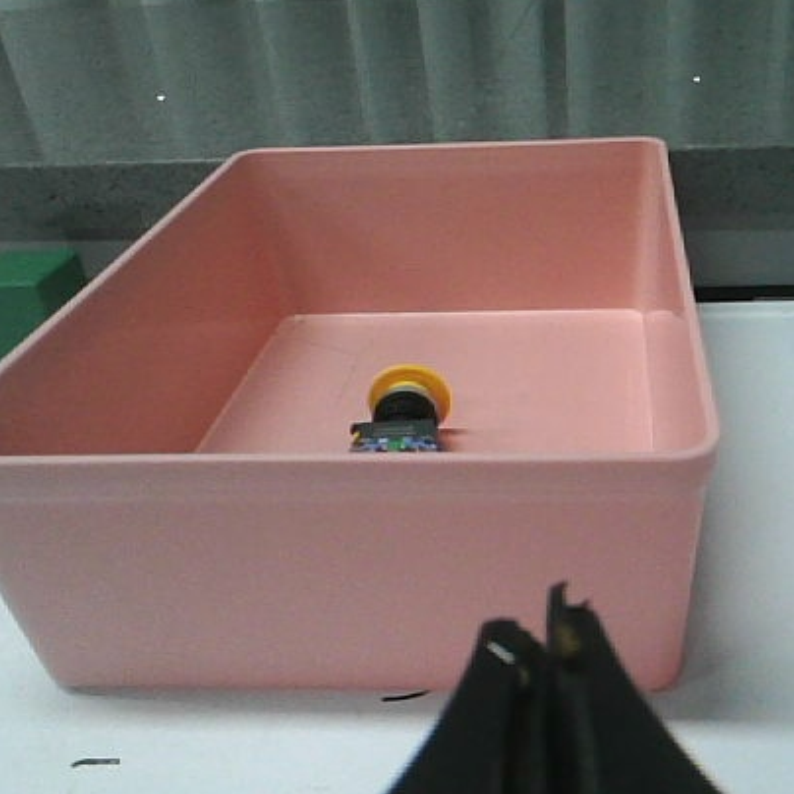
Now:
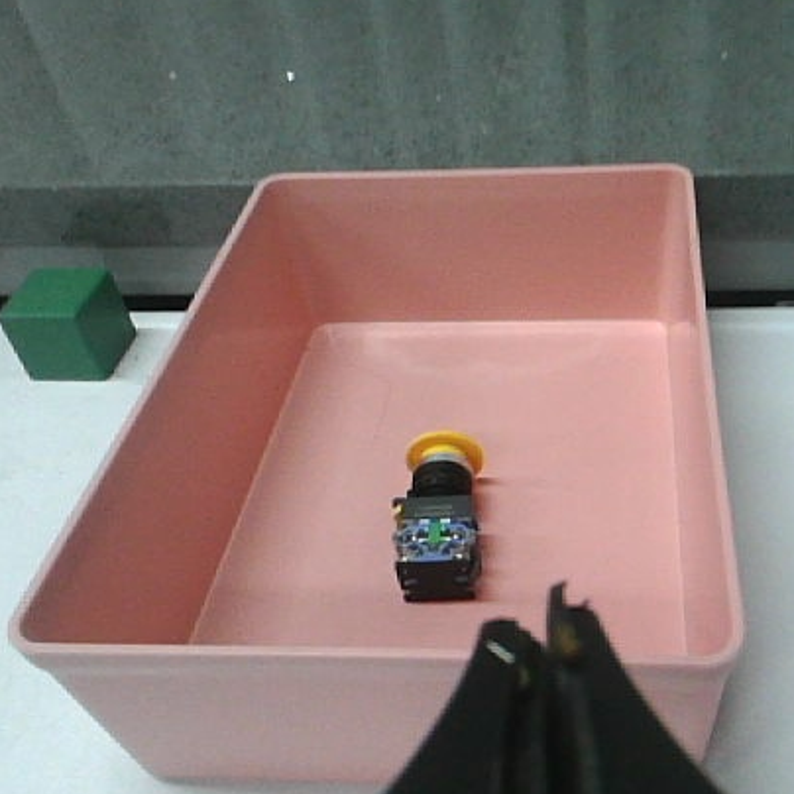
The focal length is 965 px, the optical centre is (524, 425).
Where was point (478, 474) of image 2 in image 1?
[445, 420]
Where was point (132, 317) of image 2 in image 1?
hidden
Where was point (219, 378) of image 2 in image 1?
[175, 310]
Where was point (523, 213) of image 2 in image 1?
[497, 185]
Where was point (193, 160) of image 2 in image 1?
[171, 147]
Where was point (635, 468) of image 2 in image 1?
[610, 418]
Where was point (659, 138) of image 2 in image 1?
[633, 129]
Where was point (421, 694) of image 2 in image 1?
[362, 528]
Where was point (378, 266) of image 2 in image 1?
[350, 245]
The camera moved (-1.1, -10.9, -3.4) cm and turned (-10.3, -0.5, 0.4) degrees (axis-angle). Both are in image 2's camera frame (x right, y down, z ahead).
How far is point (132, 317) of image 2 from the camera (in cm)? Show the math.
In image 1: hidden, so can't triangulate
Depth by eye ≈ 62.6 cm
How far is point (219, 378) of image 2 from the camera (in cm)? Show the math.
In image 1: (175, 310)
Lens distortion: small
Without the rotation = (175, 310) rotated by (10.3, 0.5, -0.4) degrees = (170, 131)
Disparity in y = 131 − 378 = -247 px
Pixels from centre = 131 − 425 = -294 px
Depth = (focal length × move down − pixels from centre × move ahead) / disparity = (965 × (-10.9) − (-294) × (-3.4)) / (-247) = (-10518.5 − 999.6) / (-247) = -11518.1 / (-247) = 46.6 cm
